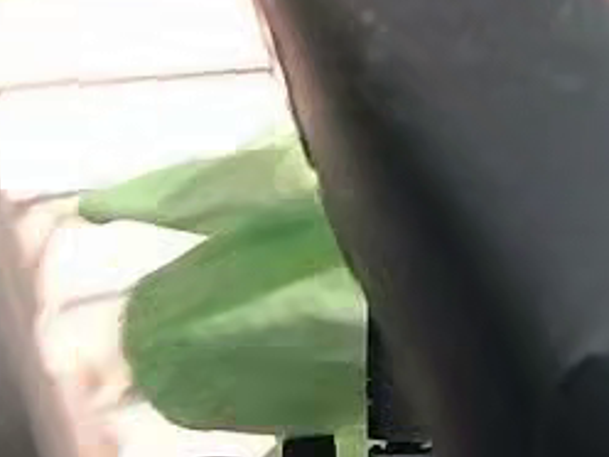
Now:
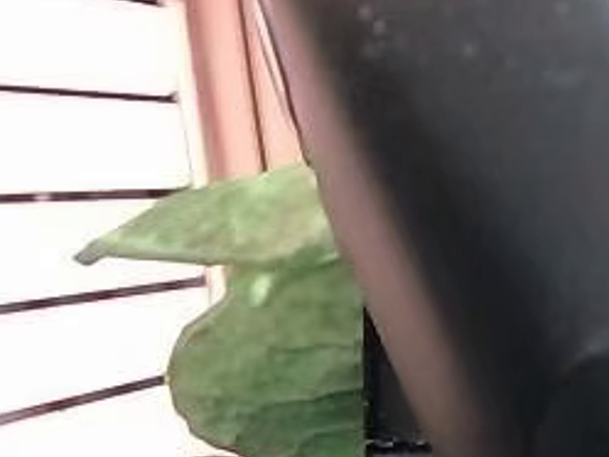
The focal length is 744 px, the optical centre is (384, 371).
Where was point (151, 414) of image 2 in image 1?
hidden
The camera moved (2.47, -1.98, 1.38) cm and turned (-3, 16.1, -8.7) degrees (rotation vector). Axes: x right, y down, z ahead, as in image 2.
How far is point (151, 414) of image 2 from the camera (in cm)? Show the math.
Same point in image 1: hidden, so can't triangulate
Estimated depth ~ 58.3 cm
